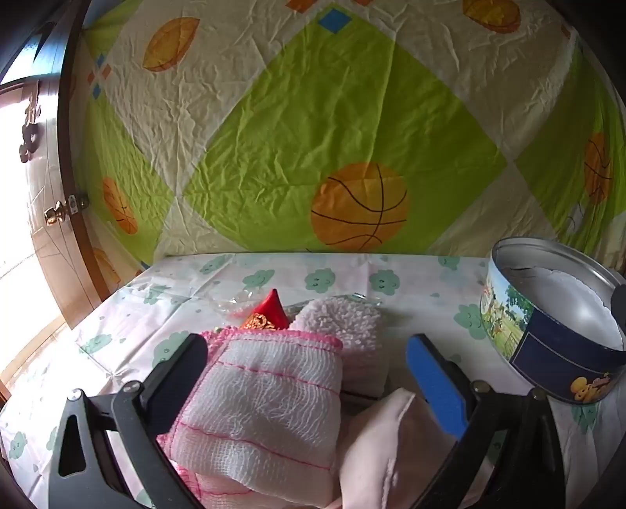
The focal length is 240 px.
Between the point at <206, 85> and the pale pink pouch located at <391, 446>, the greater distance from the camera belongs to the point at <206, 85>.
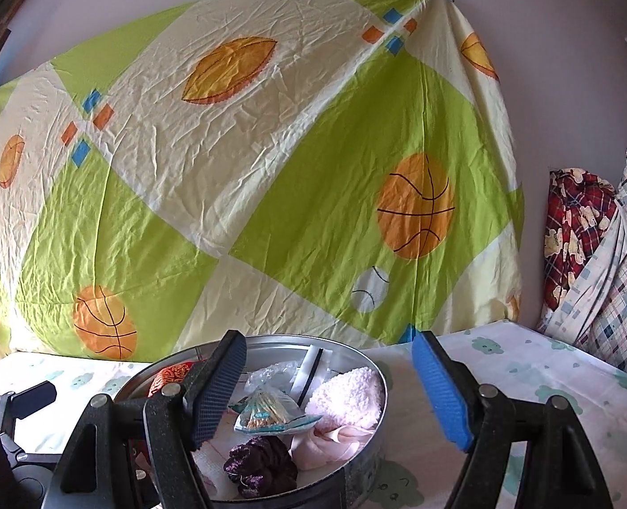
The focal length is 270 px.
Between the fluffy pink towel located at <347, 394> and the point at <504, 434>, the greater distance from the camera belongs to the fluffy pink towel located at <347, 394>.
